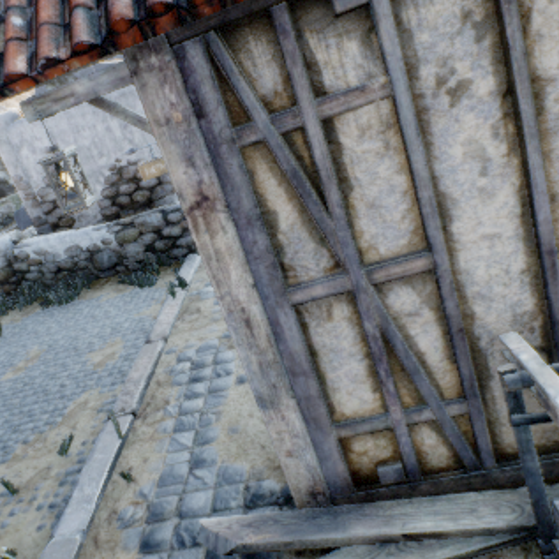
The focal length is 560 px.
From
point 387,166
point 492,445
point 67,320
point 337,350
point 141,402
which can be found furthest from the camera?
point 67,320

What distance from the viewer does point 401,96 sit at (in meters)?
2.60

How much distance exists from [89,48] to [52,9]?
0.37 m

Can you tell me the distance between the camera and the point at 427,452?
341 centimetres

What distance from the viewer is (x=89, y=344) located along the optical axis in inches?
284

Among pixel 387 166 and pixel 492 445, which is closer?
pixel 387 166

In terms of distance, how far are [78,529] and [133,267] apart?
6.07 metres

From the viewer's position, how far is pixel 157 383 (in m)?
5.73

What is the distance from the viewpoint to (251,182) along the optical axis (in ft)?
9.15

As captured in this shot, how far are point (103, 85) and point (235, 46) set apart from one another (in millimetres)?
2496

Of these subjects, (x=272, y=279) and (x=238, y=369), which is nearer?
(x=272, y=279)

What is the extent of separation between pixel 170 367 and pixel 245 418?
1530 mm

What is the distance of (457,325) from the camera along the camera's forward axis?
9.99 feet

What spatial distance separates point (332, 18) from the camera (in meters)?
2.50

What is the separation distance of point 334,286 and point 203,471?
2.11 m

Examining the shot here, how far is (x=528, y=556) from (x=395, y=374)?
1.07 meters

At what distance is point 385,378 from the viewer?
10.4 feet

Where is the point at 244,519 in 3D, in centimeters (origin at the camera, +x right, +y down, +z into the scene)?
(-24, 152, 360)

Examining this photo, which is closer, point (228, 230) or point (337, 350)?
point (228, 230)

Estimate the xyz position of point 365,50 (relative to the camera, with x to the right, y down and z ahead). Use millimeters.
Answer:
(368, -1020, 2556)

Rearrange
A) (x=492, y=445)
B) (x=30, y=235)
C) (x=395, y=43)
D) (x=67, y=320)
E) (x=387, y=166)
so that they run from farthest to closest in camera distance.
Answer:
(x=30, y=235) > (x=67, y=320) > (x=492, y=445) > (x=387, y=166) > (x=395, y=43)

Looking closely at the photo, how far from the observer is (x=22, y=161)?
9.64 meters

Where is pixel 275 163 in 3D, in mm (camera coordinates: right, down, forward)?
(-32, -568, 2758)
